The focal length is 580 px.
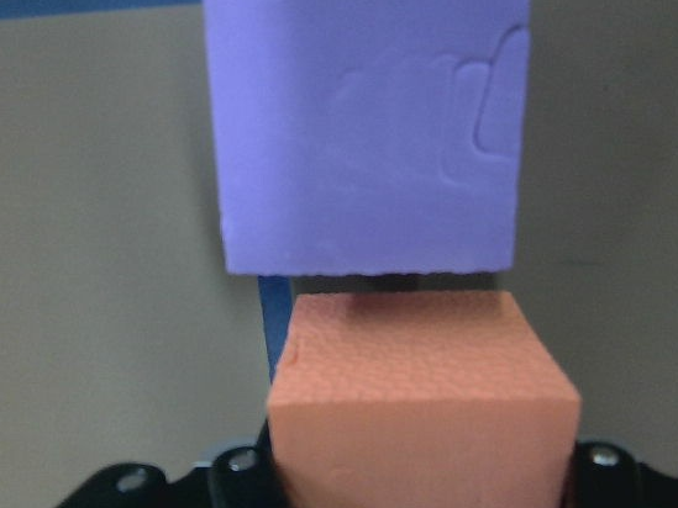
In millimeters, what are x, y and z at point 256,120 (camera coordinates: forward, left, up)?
(108, 15, 25)

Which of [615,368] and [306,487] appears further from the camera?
[615,368]

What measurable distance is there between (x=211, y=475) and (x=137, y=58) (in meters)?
0.119

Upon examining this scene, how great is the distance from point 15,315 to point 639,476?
185 millimetres

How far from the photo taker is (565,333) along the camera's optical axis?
0.586 feet

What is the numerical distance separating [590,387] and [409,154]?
119 millimetres

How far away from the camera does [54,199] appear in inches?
7.10

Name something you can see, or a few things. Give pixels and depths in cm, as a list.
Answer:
- purple block (368, 117): 10.6 cm
- orange block (419, 430): 10.7 cm

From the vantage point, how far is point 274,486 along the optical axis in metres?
0.100

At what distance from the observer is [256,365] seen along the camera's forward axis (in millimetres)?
191

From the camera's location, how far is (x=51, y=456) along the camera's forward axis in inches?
8.18

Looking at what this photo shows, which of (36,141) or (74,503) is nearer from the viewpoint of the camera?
(74,503)

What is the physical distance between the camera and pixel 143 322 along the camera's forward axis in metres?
0.190

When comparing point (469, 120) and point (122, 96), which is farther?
point (122, 96)

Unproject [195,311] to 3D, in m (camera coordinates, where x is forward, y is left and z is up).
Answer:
(0.187, 0.046, -0.018)

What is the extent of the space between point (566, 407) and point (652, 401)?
101 millimetres

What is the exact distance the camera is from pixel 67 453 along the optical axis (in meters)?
0.207

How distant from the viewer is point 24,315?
0.632 feet
